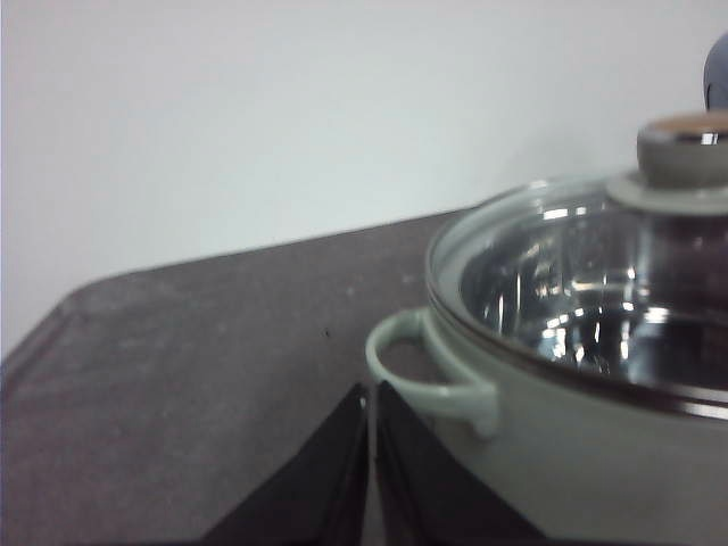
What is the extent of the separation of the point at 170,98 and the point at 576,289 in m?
0.563

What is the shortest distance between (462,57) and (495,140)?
0.407 ft

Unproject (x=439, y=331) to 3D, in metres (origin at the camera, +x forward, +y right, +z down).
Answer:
(0.235, 0.028, 0.027)

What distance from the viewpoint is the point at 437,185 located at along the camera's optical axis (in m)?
0.762

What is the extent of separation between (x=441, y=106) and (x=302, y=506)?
0.701 m

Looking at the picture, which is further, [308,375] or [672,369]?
[308,375]

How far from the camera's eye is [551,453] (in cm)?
18.8

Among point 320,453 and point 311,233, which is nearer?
point 320,453

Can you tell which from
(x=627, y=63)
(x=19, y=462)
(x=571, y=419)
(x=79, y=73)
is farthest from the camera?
(x=627, y=63)

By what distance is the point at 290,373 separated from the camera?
0.453 meters

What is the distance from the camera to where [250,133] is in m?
0.696

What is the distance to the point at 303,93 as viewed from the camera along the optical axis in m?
0.687

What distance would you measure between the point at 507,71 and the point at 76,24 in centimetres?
55.1

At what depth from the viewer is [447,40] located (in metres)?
0.687

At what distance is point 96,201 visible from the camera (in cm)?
70.1

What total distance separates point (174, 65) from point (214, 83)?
5.1 cm

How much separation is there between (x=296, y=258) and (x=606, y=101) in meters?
0.498

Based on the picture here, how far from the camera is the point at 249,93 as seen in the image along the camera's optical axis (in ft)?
2.226

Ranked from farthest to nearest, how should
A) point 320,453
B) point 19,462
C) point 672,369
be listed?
1. point 19,462
2. point 672,369
3. point 320,453

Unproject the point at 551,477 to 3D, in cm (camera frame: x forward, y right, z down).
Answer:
(19.3, 6.4, 7.6)

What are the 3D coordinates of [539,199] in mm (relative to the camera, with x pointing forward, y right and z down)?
(346, 108, -49)

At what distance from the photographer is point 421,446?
3.69 inches
